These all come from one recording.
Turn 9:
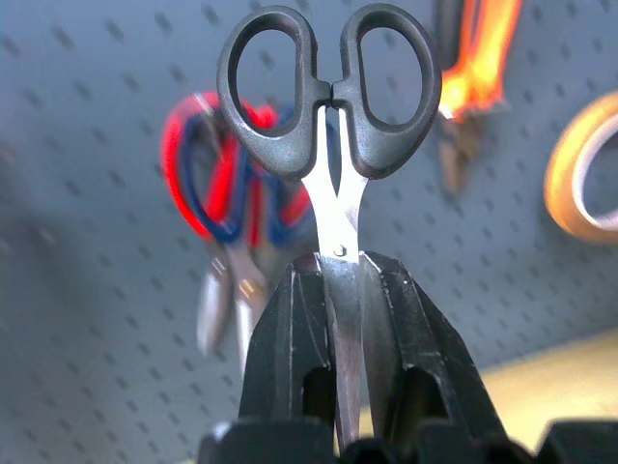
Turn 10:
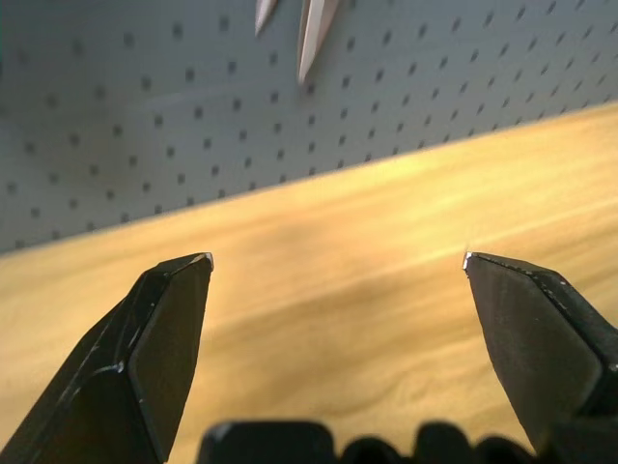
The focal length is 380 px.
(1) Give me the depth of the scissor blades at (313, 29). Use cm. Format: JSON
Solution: {"answer_cm": 20.5}
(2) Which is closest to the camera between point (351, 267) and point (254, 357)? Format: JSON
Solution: {"answer": "point (254, 357)"}
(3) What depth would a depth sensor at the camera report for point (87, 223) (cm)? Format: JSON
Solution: {"answer_cm": 26.7}
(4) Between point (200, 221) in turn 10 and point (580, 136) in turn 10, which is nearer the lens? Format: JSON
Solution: {"answer": "point (200, 221) in turn 10"}
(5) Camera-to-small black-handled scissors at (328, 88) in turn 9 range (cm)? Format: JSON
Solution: {"answer_cm": 10.7}
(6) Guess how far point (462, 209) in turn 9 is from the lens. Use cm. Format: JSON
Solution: {"answer_cm": 27.9}
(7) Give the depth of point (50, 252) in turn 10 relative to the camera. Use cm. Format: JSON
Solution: {"answer_cm": 26.5}
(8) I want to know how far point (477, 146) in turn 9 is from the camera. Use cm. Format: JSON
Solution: {"answer_cm": 25.8}
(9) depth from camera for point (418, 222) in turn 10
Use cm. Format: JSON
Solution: {"answer_cm": 27.5}
